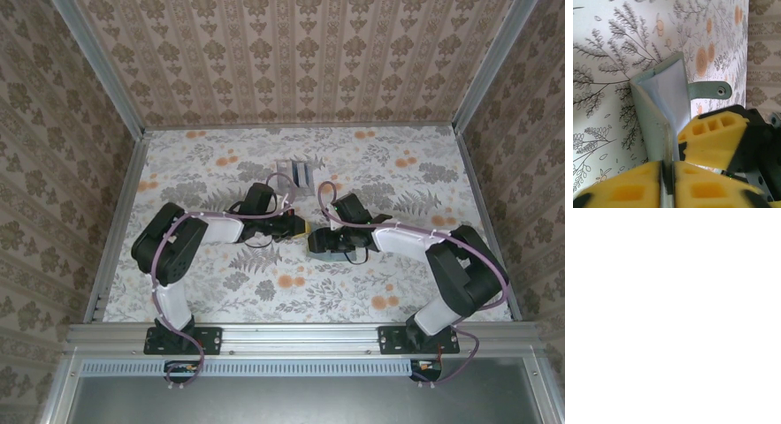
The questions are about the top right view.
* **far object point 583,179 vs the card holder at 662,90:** The card holder at 662,90
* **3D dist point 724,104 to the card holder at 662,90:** 25cm
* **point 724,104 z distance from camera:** 39cm
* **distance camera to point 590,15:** 11cm
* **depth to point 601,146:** 13cm
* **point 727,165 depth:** 18cm
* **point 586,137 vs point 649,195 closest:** Point 649,195
